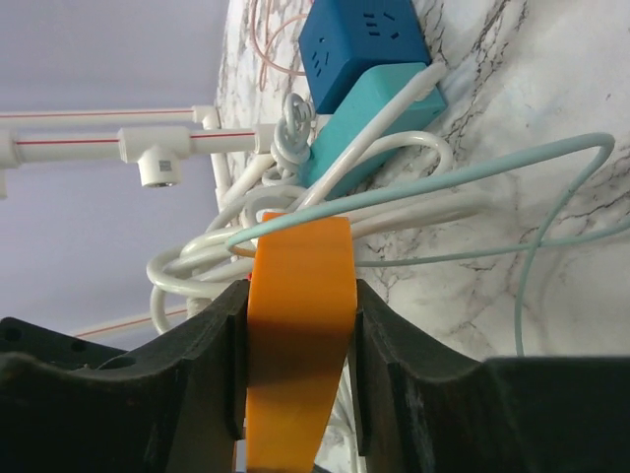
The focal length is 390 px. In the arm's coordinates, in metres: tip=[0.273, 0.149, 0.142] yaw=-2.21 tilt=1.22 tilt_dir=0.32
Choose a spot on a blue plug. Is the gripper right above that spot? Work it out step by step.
Blue plug: at (381, 83)
Going straight down, the gripper lands at: (533, 243)
Gap right in the image ≈ -0.072 m
Gap up in the image ≈ 0.081 m
Image right, in the arm's axes = (cos(yaw), sin(yaw)) = (cos(-2.21), sin(-2.21)) = (-0.597, -0.803)
Image up, in the arm's axes = (-sin(yaw), cos(yaw)) = (0.803, -0.597)
Move = gap right * image right + gap up * image up = -0.072 * (-0.597, -0.803) + 0.081 * (0.803, -0.597) = (0.108, 0.009) m
Target = tip + move = (0.273, 0.149) + (0.108, 0.009) = (0.381, 0.158) m
Length of the move = sqrt(0.108^2 + 0.009^2) = 0.108 m
Lined up (within 0.02 m)? 0.108 >= 0.02, so no
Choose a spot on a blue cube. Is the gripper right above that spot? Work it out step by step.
Blue cube: at (348, 36)
Going straight down, the gripper lands at: (533, 243)
Gap right in the image ≈ -0.089 m
Gap up in the image ≈ 0.107 m
Image right, in the arm's axes = (cos(yaw), sin(yaw)) = (cos(-2.21), sin(-2.21)) = (-0.597, -0.803)
Image up, in the arm's axes = (-sin(yaw), cos(yaw)) = (0.803, -0.597)
Move = gap right * image right + gap up * image up = -0.089 * (-0.597, -0.803) + 0.107 * (0.803, -0.597) = (0.139, 0.008) m
Target = tip + move = (0.273, 0.149) + (0.139, 0.008) = (0.412, 0.157) m
Length of the move = sqrt(0.139^2 + 0.008^2) = 0.139 m
Lined up (within 0.02 m)? 0.139 >= 0.02, so no
